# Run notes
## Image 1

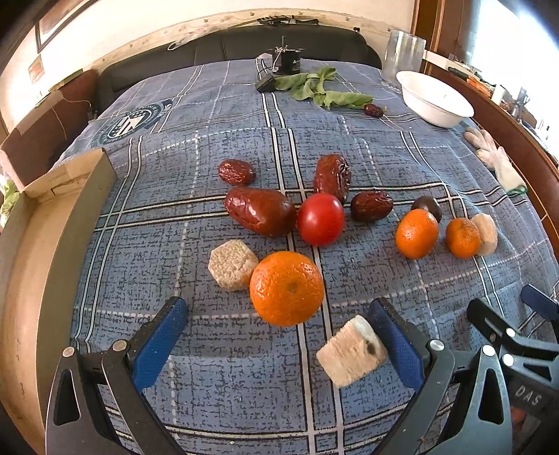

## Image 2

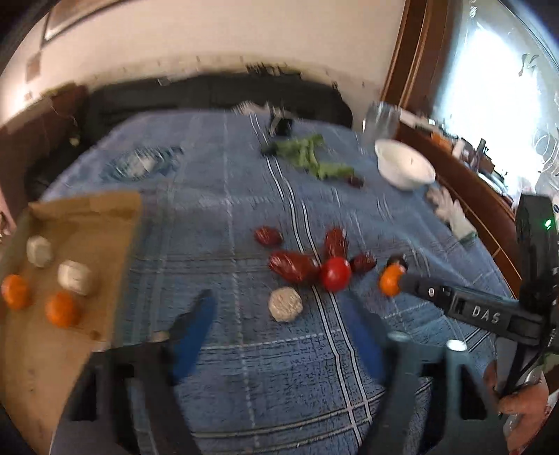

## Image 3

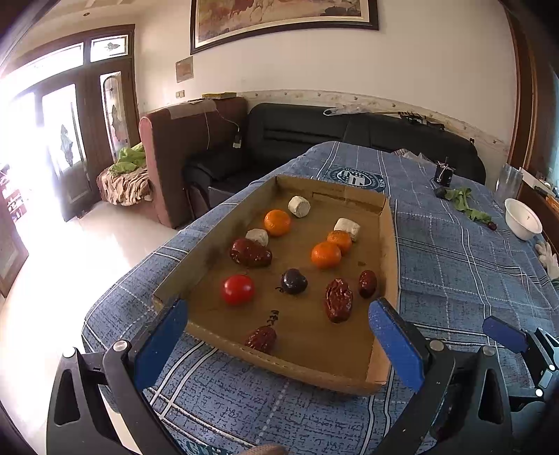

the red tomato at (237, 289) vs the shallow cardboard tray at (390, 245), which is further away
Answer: The shallow cardboard tray
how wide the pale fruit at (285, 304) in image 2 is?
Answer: About 0.027 m
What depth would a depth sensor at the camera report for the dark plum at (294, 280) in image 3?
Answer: About 0.207 m
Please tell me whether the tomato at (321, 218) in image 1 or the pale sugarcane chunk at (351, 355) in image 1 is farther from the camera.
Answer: The tomato
